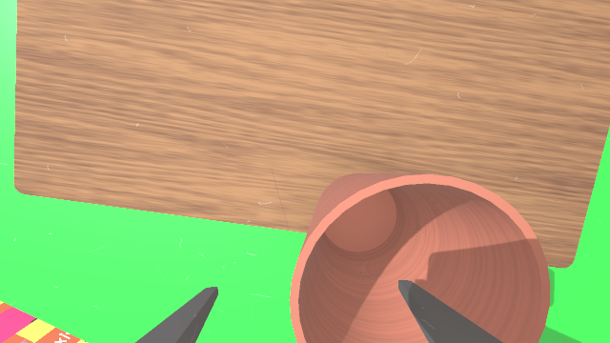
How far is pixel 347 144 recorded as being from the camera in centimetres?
19.8

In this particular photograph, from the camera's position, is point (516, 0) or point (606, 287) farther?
point (606, 287)

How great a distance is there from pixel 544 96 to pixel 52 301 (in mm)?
400

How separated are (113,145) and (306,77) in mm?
148

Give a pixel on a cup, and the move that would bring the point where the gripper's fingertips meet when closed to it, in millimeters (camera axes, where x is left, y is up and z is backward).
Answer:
[420,248], offset (-68, 5, -43)

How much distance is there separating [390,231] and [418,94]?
100 millimetres

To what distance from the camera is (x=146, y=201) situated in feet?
0.669

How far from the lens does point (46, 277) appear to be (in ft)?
0.694

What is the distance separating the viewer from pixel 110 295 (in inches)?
8.38

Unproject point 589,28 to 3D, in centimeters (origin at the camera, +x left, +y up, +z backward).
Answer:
(-19.7, 9.9, -18.9)

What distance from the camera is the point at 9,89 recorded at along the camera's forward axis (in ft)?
0.641

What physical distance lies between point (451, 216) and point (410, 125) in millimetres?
86

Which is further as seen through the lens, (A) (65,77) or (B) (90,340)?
(B) (90,340)

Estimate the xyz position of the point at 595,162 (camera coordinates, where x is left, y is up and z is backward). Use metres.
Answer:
(-0.212, 0.007, -0.199)

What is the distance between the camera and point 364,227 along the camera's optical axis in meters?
0.201

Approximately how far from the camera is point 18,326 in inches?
19.42

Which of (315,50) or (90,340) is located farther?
(90,340)

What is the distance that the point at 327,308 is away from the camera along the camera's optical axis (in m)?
0.128
